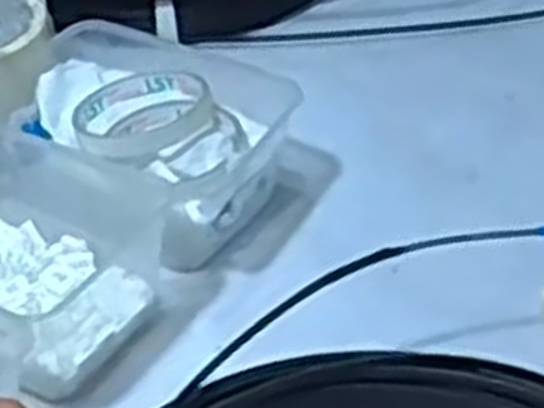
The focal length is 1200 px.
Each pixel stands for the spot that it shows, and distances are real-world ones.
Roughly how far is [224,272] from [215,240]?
0.020 metres

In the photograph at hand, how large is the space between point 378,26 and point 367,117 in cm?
12.2

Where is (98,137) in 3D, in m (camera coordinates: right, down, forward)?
(-0.100, -0.038, 0.684)

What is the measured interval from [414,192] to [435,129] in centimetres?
6.4

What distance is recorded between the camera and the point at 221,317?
0.642 m

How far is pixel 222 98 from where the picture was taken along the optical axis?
2.343 ft

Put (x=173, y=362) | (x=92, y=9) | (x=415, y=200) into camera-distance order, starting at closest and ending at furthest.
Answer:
(x=173, y=362), (x=415, y=200), (x=92, y=9)

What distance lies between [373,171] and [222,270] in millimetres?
122

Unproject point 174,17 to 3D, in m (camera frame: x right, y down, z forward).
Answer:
(-0.068, -0.131, 0.840)

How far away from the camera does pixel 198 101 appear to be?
0.699 m

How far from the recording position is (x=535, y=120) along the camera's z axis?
0.764m

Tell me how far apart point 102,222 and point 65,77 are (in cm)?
10.2

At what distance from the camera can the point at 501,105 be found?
78.1 centimetres

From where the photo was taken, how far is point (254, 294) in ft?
2.141

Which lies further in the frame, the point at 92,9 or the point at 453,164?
the point at 92,9

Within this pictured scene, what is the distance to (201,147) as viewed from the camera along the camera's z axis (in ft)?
2.229

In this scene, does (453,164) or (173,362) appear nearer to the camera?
(173,362)

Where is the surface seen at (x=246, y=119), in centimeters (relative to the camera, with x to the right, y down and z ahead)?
(-1.5, -5.0, 70.6)

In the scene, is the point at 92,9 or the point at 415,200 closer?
the point at 415,200

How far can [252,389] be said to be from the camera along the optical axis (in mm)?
558

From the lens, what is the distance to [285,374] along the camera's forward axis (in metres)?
0.564

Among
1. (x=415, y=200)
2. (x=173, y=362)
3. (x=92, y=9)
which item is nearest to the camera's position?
(x=173, y=362)

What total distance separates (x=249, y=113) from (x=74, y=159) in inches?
4.28
